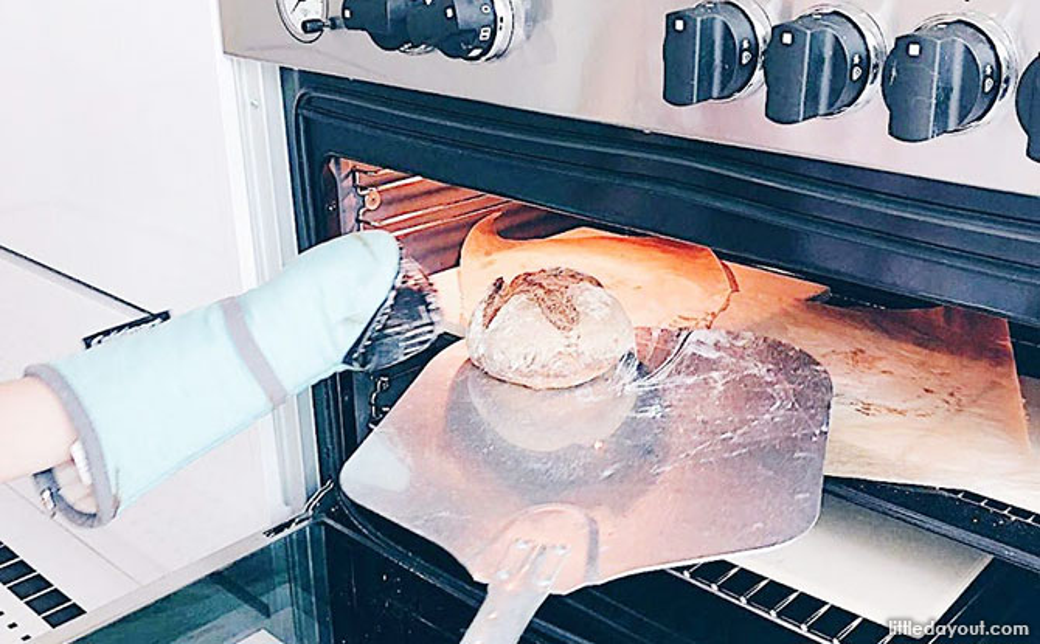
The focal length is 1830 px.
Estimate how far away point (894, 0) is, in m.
0.997
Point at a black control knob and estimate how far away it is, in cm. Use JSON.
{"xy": [941, 79], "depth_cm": 95.6}
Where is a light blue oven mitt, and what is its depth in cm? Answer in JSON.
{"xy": [210, 373], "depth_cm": 107.8}
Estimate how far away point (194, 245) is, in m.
1.552
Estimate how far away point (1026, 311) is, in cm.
102.6
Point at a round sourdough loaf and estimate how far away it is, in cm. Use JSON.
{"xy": [548, 329], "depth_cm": 134.1}
